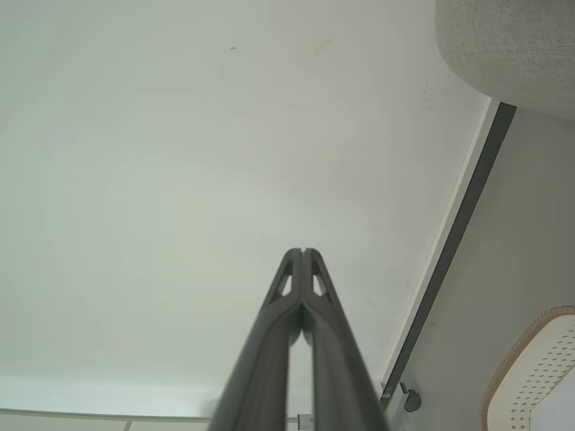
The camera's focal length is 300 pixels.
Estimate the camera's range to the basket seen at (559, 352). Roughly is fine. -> Around 0.37 metres.
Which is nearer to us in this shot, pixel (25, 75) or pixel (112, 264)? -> Pixel (25, 75).
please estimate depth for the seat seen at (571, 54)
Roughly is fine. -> Around 0.18 metres.
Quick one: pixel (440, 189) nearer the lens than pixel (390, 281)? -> Yes.
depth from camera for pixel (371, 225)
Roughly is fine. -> Around 0.73 metres.
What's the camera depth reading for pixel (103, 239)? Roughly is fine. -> Around 0.74 metres.
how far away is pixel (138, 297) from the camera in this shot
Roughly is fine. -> Around 0.82 metres.
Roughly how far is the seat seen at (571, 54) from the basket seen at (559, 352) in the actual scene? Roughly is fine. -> Around 0.42 metres.
